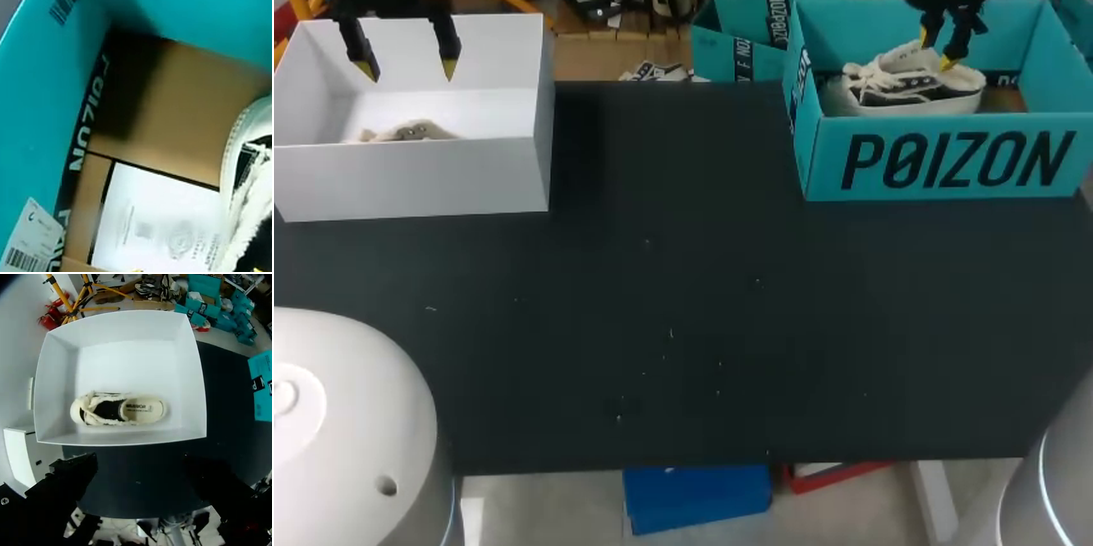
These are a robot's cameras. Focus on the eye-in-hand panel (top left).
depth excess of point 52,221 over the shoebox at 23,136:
2.1 inches.
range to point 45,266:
8.3 inches.
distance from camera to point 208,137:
9.6 inches.
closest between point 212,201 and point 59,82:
Point 59,82.
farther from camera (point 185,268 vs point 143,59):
Point 143,59.
